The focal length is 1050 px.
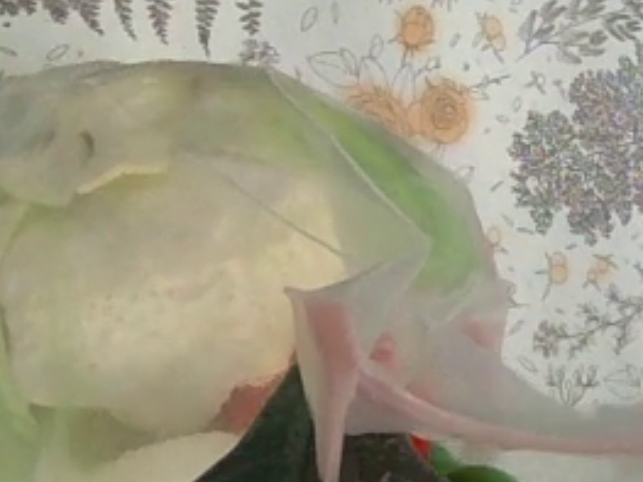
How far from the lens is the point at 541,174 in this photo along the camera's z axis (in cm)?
50.4

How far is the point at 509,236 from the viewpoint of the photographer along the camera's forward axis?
49.1 centimetres

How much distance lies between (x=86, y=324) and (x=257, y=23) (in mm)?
223

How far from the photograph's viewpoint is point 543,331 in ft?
1.64

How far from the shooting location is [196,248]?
0.23m

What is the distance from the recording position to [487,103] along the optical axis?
1.599 feet

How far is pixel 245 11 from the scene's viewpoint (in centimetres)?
42.4

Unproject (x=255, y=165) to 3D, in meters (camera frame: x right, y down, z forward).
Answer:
(-0.015, -0.017, 0.239)

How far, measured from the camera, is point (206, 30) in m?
0.41

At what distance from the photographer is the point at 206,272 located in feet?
0.76

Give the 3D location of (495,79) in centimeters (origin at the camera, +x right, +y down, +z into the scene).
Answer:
(8.1, -7.5, 49.0)

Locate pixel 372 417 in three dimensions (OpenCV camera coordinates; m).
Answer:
(0.006, 0.020, 0.119)

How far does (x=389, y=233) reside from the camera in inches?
9.68
